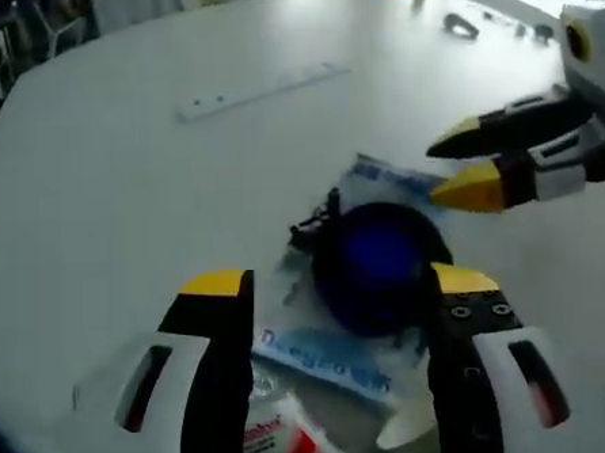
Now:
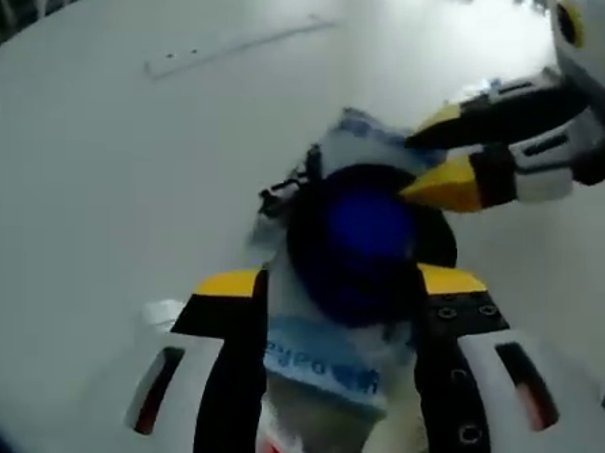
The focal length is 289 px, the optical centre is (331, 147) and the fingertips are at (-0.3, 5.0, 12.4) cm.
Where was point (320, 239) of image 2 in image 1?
[340, 265]
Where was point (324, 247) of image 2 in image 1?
[343, 271]
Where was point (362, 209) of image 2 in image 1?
[375, 240]
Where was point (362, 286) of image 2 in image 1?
[376, 303]
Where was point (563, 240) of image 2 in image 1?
[568, 252]
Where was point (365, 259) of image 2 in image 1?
[378, 281]
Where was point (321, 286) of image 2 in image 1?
[340, 303]
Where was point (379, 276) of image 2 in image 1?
[390, 294]
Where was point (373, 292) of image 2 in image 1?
[385, 307]
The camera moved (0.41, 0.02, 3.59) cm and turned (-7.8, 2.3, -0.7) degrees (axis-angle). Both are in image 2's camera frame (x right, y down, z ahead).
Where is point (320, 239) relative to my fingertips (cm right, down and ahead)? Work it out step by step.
In image 1: (340, 265)
Lens distortion: too large to triangulate
Depth by eye ~ 17.1 cm
Right of the camera ~ -0.7 cm
Down from the camera ~ 5.6 cm
From the fingertips = (right, down, depth) - fingertips = (-0.7, 5.6, 17.1) - (-0.3, 5.0, 12.4) = (-0.4, 0.6, 4.7) cm
Between the fingers? no
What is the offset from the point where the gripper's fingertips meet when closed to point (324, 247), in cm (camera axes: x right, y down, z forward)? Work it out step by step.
In image 1: (343, 271)
Lens distortion: too large to triangulate
Depth by eye ~ 16.9 cm
Right of the camera ~ -0.4 cm
Down from the camera ~ 6.1 cm
From the fingertips = (right, down, depth) - fingertips = (-0.4, 6.1, 16.9) - (-0.3, 5.0, 12.4) = (-0.1, 1.1, 4.5) cm
Between the fingers? no
